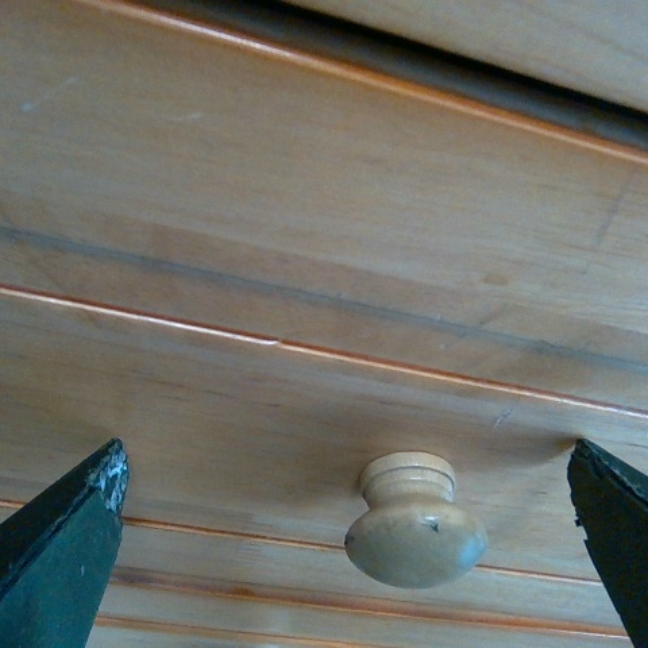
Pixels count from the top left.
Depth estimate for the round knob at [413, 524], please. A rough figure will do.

roughly 0.09 m

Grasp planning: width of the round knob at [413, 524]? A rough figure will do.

roughly 0.02 m

